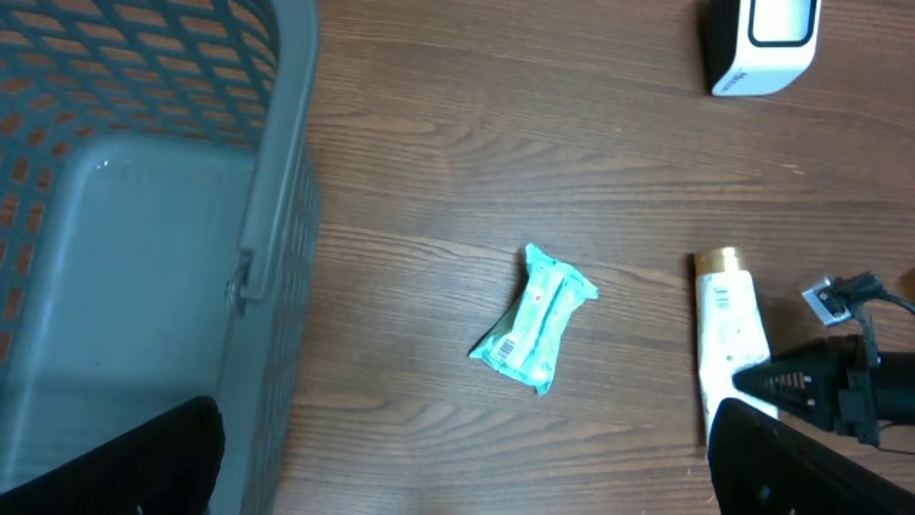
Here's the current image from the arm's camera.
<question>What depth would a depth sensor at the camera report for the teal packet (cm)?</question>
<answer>The z-distance from the camera to the teal packet is 44.3 centimetres.</answer>
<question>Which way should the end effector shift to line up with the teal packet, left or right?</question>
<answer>Relative to the gripper, the teal packet is on the right.</answer>
